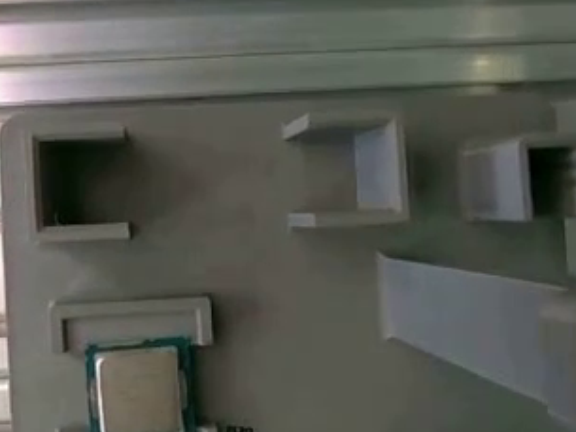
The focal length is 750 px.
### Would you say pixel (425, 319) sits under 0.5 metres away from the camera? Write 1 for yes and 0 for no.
1

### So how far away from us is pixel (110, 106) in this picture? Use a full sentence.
From the lens, pixel (110, 106) is about 0.28 metres away.

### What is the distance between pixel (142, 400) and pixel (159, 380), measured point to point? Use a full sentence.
Taking depth into account, pixel (142, 400) and pixel (159, 380) are 0.01 metres apart.

